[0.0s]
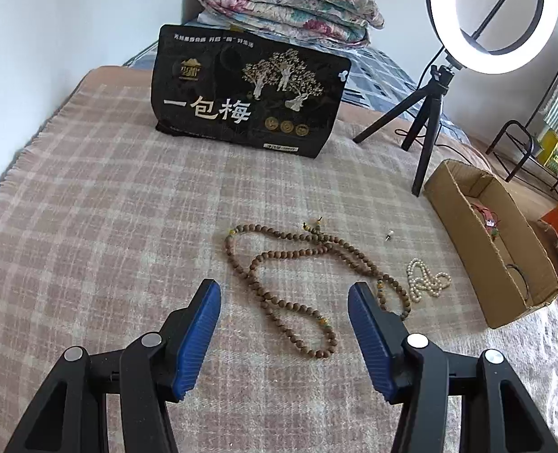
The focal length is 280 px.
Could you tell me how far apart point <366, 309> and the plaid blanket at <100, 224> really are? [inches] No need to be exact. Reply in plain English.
Close to 10 inches.
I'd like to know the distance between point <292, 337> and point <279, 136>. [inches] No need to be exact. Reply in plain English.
Just about 10 inches.
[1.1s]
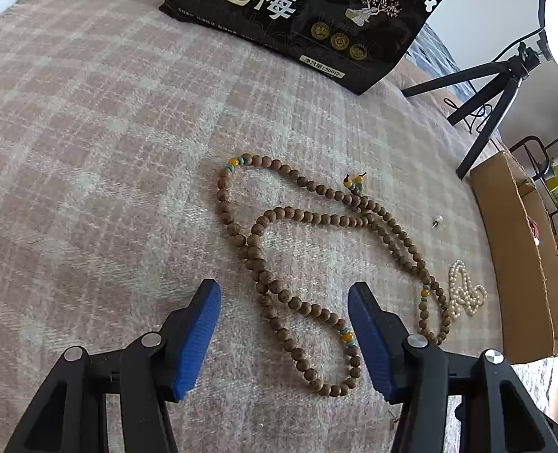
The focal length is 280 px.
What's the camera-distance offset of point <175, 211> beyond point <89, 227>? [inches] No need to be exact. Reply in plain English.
That's about 1 inch.
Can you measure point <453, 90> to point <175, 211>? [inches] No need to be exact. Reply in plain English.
Best guess: 27 inches.
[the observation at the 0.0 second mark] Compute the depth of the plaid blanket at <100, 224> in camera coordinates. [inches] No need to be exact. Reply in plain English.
About 9 inches.
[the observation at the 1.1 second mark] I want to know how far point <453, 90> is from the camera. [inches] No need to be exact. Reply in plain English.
About 20 inches from the camera.
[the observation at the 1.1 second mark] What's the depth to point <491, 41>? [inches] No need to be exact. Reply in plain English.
Estimated at 40 inches.
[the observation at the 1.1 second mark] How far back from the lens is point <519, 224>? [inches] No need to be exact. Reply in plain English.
The depth is 9 inches.
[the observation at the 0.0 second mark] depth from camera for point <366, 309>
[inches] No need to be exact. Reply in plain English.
4 inches.
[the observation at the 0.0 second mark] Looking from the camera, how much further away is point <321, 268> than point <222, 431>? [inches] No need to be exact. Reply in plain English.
By about 4 inches.
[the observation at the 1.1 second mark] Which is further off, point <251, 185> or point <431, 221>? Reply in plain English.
point <431, 221>
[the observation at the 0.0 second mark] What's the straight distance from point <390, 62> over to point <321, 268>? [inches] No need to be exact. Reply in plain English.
About 53 inches, straight-line.
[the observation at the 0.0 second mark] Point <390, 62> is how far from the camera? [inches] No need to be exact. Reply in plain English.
Roughly 45 inches from the viewpoint.
